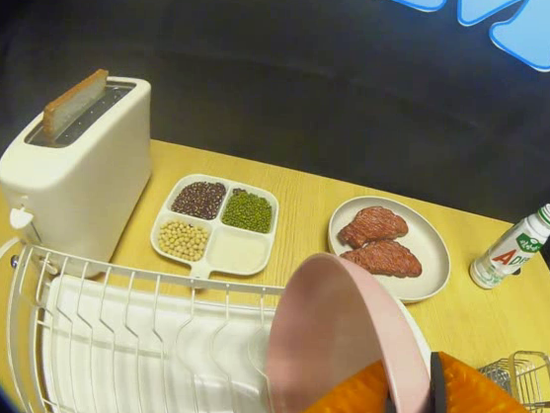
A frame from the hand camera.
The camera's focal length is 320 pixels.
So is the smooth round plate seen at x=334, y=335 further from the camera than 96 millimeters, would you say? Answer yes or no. yes
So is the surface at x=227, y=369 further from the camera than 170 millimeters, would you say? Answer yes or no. yes
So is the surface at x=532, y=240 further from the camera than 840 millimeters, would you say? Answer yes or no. no
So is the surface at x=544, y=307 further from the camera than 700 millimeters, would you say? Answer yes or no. no
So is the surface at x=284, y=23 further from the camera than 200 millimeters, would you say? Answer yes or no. yes
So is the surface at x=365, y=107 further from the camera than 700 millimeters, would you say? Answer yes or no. no
